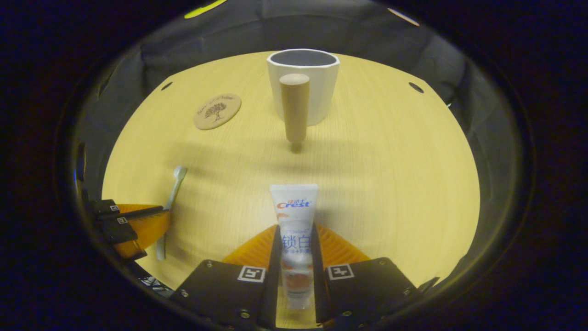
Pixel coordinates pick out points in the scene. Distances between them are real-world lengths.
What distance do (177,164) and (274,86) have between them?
0.187m

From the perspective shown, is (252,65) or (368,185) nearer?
(368,185)

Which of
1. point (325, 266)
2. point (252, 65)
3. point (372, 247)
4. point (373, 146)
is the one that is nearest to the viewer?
point (325, 266)

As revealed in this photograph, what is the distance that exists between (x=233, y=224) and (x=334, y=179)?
0.416ft

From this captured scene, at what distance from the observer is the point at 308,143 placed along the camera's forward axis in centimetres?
17.5

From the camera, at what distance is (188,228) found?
0.140m

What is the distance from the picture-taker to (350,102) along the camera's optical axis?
199 millimetres

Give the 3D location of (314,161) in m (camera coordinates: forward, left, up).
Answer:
(0.167, -0.023, 0.011)

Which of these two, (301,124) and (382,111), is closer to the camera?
(301,124)

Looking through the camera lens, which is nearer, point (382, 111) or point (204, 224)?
point (204, 224)

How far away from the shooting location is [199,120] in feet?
0.639

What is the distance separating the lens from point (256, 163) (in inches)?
6.63

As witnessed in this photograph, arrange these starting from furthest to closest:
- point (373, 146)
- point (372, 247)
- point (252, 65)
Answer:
point (252, 65) → point (373, 146) → point (372, 247)

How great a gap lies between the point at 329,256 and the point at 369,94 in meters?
0.278

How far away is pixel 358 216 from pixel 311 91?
15.9cm

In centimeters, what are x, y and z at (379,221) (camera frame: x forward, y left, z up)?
(13.9, -9.7, -6.7)

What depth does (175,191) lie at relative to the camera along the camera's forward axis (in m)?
0.156

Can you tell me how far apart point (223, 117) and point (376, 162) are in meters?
0.228

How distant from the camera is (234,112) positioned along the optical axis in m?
0.195

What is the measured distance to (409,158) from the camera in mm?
163

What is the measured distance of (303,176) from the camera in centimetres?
16.1

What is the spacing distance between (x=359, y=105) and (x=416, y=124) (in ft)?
0.391

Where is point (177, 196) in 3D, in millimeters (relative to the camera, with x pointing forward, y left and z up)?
(155, 164, -43)
